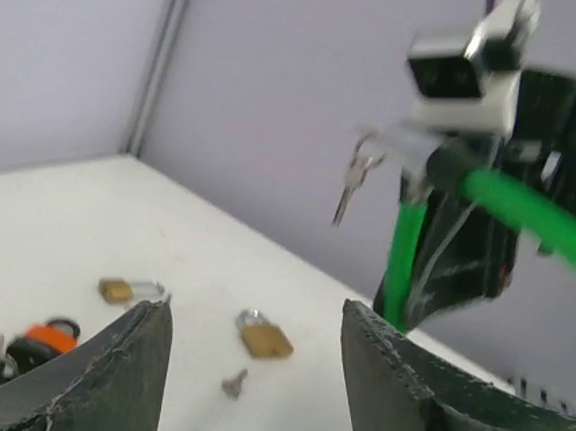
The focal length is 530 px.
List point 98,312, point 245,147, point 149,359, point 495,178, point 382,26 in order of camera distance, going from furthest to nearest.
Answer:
point 245,147 → point 382,26 → point 98,312 → point 495,178 → point 149,359

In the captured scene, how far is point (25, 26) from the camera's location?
645mm

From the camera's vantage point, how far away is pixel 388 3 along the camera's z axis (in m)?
0.750

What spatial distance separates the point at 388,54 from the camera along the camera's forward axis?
0.763m

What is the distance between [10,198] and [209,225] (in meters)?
0.277

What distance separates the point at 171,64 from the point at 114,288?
1.590 ft

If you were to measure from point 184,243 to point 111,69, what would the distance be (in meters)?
0.314

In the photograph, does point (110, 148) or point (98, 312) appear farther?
point (110, 148)

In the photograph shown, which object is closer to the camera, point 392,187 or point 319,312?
point 319,312

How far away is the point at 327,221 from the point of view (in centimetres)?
84.1

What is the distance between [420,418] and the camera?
0.076 metres

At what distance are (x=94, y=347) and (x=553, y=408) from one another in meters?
0.784

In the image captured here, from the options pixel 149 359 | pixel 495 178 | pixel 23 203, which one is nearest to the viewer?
pixel 149 359

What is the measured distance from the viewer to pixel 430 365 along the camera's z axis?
9.6 cm

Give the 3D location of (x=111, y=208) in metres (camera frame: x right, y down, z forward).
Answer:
(-0.242, -0.010, 0.717)

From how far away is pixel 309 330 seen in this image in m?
0.645

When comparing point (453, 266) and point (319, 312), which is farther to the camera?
point (319, 312)

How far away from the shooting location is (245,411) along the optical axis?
18.68 inches

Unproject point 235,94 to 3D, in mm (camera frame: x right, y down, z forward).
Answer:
(-86, -193, 862)

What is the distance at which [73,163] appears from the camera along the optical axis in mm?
798

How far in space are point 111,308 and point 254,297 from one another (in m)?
0.192

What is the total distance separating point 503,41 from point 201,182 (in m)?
0.669

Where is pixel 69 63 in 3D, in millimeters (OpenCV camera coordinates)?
(-306, -213, 737)
